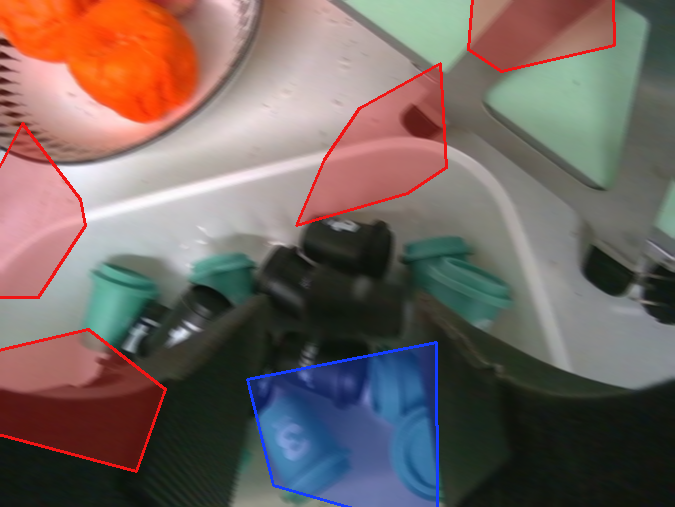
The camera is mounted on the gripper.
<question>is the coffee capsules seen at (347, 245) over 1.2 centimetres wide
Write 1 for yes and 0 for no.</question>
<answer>1</answer>
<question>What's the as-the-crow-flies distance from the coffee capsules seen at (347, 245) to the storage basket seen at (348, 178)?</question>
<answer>~3.2 centimetres</answer>
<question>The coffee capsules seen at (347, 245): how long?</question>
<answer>It measures roughly 4.7 centimetres.</answer>
